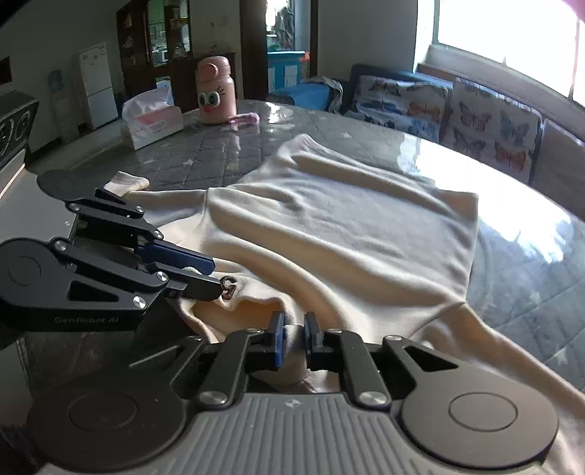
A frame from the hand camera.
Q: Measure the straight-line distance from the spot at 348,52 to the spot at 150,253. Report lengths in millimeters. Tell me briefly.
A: The distance is about 2159 mm.
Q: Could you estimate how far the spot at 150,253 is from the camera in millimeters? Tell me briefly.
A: Estimated at 159 mm.
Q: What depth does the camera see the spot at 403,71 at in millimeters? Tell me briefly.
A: Maybe 1468 mm.
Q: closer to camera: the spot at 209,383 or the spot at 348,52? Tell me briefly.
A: It looks like the spot at 209,383 is nearer.
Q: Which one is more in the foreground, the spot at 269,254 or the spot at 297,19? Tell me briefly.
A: It's the spot at 269,254.
